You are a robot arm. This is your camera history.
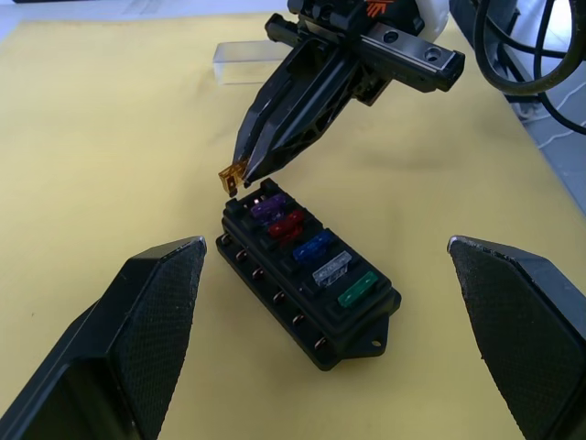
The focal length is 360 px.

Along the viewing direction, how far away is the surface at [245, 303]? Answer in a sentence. Relative to the camera, the surface at [245, 303] sits at a depth of 18.5 cm.
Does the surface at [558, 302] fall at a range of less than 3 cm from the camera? no
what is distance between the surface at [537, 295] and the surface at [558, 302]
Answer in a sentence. distance from the surface at [537, 295] to the surface at [558, 302] is roughly 0.4 cm
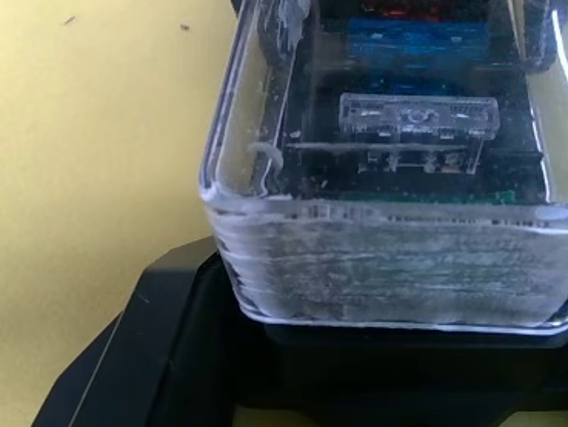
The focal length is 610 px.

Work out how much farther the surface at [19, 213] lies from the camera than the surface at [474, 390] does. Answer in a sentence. The depth of the surface at [19, 213] exceeds that of the surface at [474, 390] by 4.6 cm.
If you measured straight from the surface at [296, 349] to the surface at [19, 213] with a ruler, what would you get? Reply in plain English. Straight-line distance, the surface at [296, 349] to the surface at [19, 213]: 7.4 cm.
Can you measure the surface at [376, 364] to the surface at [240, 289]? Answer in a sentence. In the real scene, the surface at [376, 364] and the surface at [240, 289] are separated by 1.9 cm, point to point.
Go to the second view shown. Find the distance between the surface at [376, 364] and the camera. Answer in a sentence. The depth of the surface at [376, 364] is 7.3 cm.
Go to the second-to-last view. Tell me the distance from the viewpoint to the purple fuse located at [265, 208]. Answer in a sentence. From where the picture was taken, the purple fuse located at [265, 208] is about 18.5 cm away.
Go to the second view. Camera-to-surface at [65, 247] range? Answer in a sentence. Looking through the camera, the surface at [65, 247] is about 11.5 cm away.
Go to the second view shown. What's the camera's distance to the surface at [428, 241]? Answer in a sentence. Along the camera's viewing axis, the surface at [428, 241] is 5.9 cm out.
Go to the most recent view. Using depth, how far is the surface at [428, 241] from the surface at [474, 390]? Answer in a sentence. The distance from the surface at [428, 241] to the surface at [474, 390] is 2.7 cm.
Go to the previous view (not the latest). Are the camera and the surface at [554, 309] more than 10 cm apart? no
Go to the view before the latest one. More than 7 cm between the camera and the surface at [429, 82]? yes
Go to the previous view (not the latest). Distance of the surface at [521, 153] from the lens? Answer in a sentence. From the look of it, the surface at [521, 153] is 24.4 cm from the camera.
